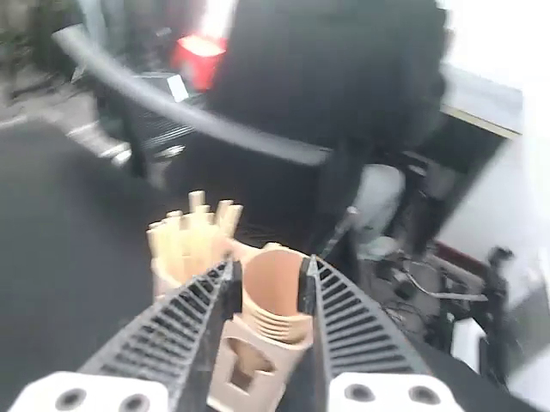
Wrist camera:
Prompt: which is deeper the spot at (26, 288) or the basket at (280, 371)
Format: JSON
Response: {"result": "spot at (26, 288)"}

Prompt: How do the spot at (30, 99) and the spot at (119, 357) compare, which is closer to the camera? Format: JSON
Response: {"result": "spot at (119, 357)"}

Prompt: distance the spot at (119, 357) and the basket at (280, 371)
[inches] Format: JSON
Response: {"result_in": 10.2}

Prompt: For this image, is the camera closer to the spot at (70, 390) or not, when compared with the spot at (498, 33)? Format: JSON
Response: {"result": true}

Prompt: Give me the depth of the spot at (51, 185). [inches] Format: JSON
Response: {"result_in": 22.6}

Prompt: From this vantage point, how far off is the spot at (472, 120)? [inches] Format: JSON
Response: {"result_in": 47.3}

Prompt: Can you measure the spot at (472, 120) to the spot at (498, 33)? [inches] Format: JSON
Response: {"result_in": 13.8}

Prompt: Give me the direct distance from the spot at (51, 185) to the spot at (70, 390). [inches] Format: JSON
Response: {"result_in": 22.8}

